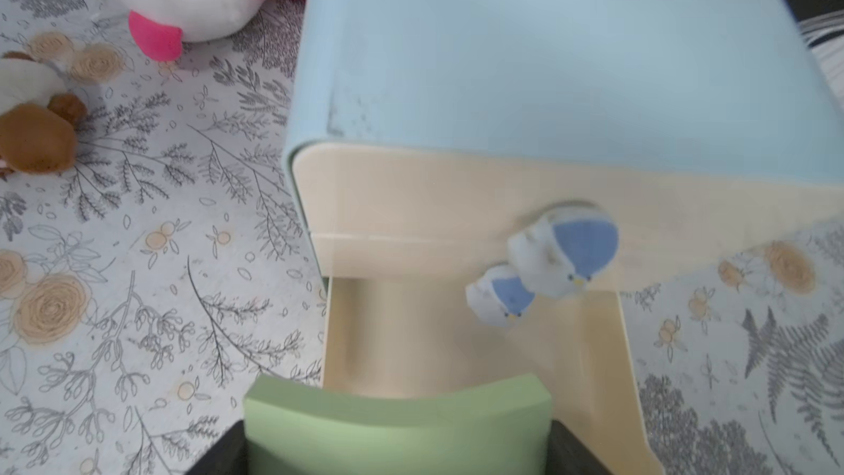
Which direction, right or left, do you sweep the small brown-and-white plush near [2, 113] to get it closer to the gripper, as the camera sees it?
right
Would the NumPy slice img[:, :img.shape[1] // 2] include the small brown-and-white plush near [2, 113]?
yes
